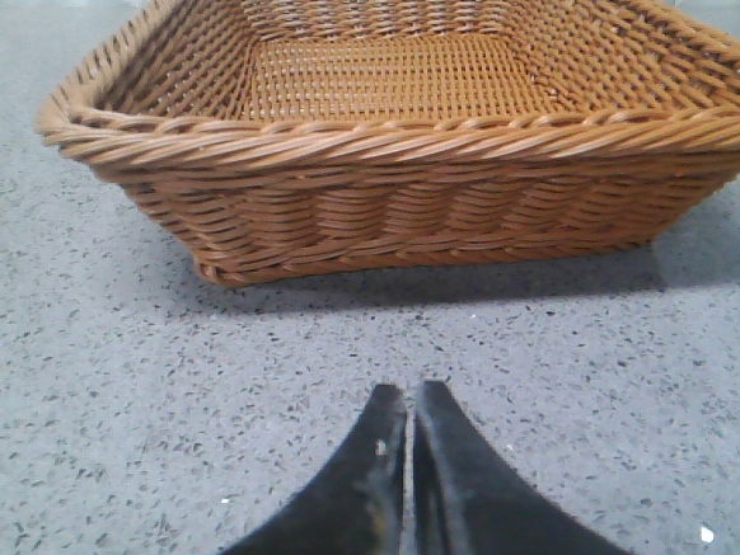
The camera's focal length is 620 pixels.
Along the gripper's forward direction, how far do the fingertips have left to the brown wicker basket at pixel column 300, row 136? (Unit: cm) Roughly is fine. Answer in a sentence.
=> Looking down the gripper's axis, the fingertips are behind the brown wicker basket at pixel column 300, row 136 by 7 centimetres.
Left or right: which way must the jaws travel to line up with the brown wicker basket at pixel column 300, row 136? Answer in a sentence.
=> In this image, the brown wicker basket at pixel column 300, row 136 sits on the gripper's left.
